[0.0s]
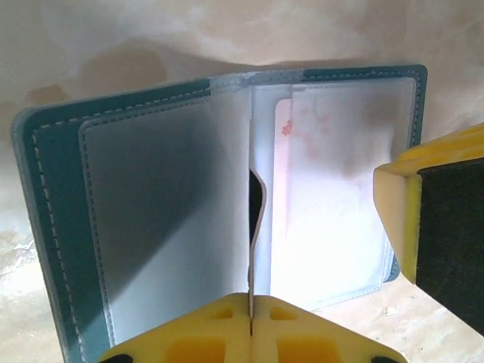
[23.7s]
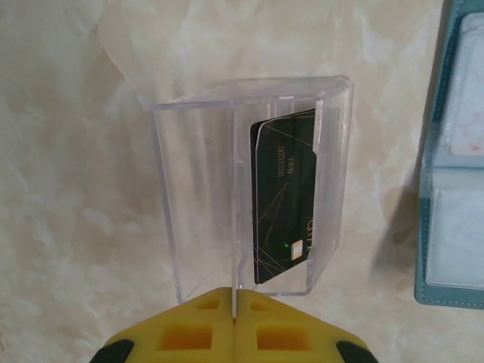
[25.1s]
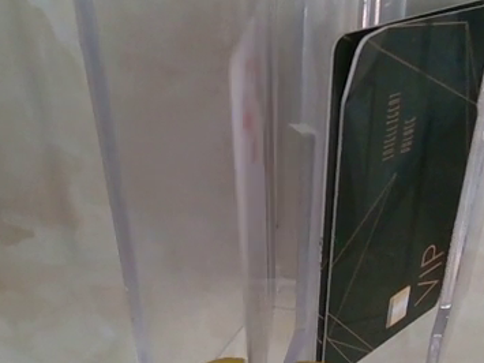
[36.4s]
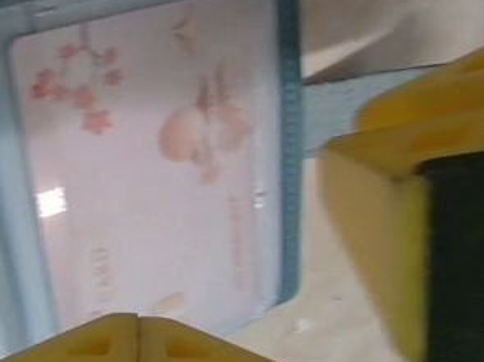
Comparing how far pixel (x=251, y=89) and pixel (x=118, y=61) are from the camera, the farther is pixel (x=251, y=89).
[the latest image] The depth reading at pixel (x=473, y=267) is 9.9 cm.
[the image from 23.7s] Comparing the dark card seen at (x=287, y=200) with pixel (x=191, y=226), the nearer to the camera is the dark card seen at (x=287, y=200).
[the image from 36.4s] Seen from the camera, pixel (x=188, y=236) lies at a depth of 15.4 cm.
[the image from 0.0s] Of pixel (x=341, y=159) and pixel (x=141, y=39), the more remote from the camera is pixel (x=341, y=159).
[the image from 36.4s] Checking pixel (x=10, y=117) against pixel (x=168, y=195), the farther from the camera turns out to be pixel (x=168, y=195).
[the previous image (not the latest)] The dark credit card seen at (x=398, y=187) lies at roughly 11.5 cm from the camera.
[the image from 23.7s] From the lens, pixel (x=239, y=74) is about 17.8 cm away.
